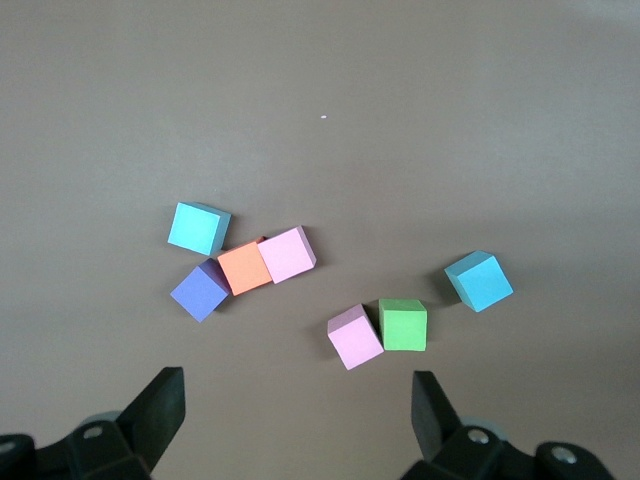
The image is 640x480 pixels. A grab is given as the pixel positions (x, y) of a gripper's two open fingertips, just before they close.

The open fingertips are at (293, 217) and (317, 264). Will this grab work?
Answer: No

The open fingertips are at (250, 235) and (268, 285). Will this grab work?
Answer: Yes

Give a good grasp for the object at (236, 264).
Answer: [[257, 231], [280, 285]]

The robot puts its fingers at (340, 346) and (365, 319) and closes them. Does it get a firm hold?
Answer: No

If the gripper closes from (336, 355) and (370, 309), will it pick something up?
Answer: Yes

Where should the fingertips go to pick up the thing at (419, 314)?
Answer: [[370, 307], [389, 351]]

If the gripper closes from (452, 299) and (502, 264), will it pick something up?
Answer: Yes

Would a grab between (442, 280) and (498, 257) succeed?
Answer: Yes

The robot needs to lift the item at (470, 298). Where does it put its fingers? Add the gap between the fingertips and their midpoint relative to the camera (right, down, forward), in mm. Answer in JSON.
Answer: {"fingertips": [[467, 308], [485, 250]], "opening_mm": 90, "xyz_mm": [226, 52, 570]}

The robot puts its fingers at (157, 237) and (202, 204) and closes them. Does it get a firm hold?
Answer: No

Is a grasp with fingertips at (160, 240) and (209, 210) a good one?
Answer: No

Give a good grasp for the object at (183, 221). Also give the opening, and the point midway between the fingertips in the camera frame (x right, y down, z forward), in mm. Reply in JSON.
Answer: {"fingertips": [[191, 255], [211, 198]], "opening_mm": 89, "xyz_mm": [-178, -25, 566]}

